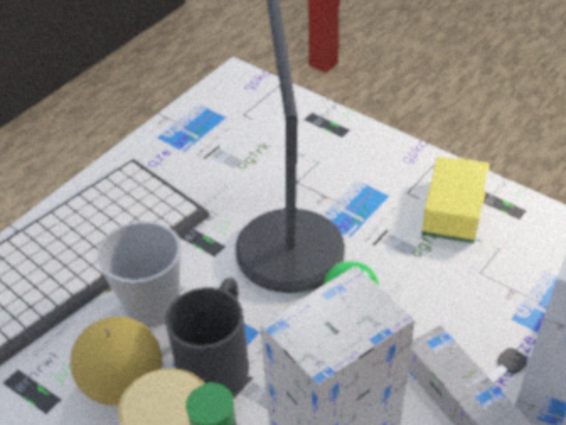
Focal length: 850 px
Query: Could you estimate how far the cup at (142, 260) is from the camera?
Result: about 86.9 centimetres
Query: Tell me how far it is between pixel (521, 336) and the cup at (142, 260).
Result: about 39.1 centimetres
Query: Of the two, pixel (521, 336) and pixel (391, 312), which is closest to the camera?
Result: pixel (391, 312)
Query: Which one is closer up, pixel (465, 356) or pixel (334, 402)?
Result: pixel (334, 402)
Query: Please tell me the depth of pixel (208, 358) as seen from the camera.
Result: about 74.2 centimetres
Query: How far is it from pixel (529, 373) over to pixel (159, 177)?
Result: about 48.5 centimetres
